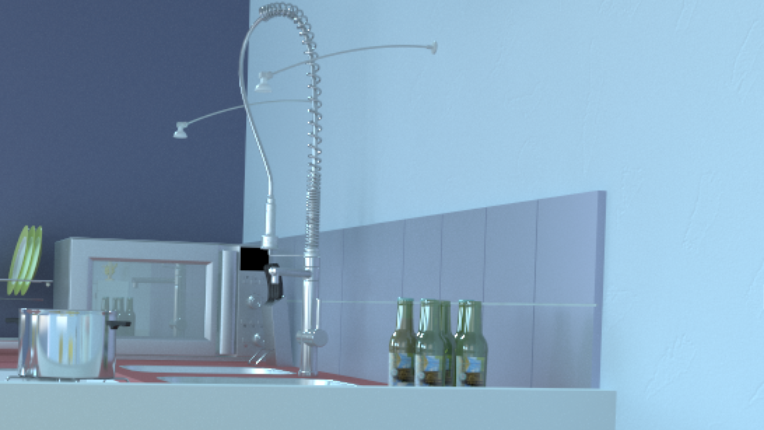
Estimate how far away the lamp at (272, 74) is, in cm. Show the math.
Edge pixels: (256, 83), (436, 42)
Physical size ≈ 39.0 cm
Size in pixels = √((436 − 256)² + (83 − 42)²) = 185 px
Focal length ≈ 1240 px
Depth = focal length × physical size / size in pixels = 1240 × 39.0 / 185 = 261.4 cm
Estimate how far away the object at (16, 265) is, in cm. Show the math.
Edge pixels: (26, 226), (10, 295)
Physical size ≈ 21.5 cm
Size in pixels = √((26 − 10)² + (295 − 226)²) = 71 px
Depth = focal length × physical size / size in pixels = 1240 × 21.5 / 71 = 375.5 cm
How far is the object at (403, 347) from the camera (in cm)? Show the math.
Edge pixels: (404, 298), (400, 385)
Physical size ≈ 15.3 cm
Size in pixels = √((404 − 400)² + (385 − 298)²) = 87 px
Depth = focal length × physical size / size in pixels = 1240 × 15.3 / 87 = 218.1 cm
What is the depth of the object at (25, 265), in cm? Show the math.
Edge pixels: (30, 226), (21, 295)
Physical size ≈ 21.1 cm
Size in pixels = √((30 − 21)² + (295 − 226)²) = 70 px
Depth = focal length × physical size / size in pixels = 1240 × 21.1 / 70 = 373.8 cm
